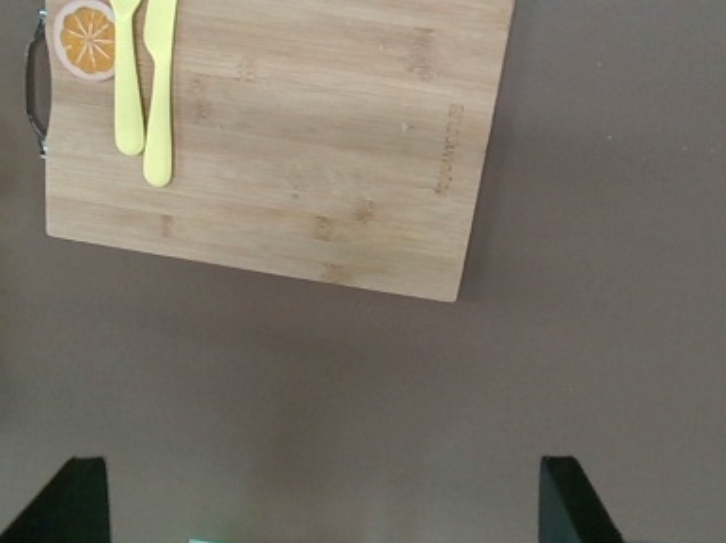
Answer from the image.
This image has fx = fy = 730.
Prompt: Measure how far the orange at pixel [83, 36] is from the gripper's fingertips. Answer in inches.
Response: 17.5 in

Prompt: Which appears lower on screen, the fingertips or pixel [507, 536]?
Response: pixel [507, 536]

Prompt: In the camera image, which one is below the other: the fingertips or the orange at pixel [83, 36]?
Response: the fingertips

